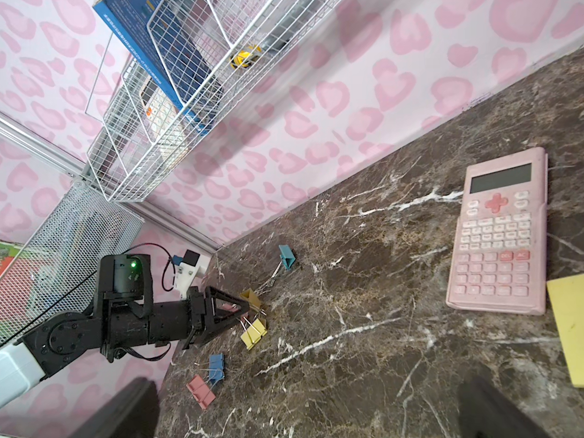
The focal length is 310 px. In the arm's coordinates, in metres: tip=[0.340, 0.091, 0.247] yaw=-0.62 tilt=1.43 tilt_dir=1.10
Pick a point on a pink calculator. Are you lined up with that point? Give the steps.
Pink calculator: at (497, 274)
Going straight down, the gripper lands: below the picture
Gap right in the picture ≈ 0.037 m
Gap up in the picture ≈ 0.154 m
Picture right, in the arm's axes = (cos(yaw), sin(yaw)) = (cos(-0.62), sin(-0.62)) = (0.814, -0.581)
Picture up, in the arm's axes = (-sin(yaw), cos(yaw)) = (0.581, 0.814)
Move = gap right × picture right + gap up × picture up = 0.037 × (0.814, -0.581) + 0.154 × (0.581, 0.814) = (0.120, 0.104) m
Target = tip + move = (0.340, 0.091) + (0.120, 0.104) = (0.460, 0.195) m
Distance to move = √(0.120² + 0.104²) = 0.159 m
Lined up (within 0.02 m)? 0.159 ≥ 0.02, so no
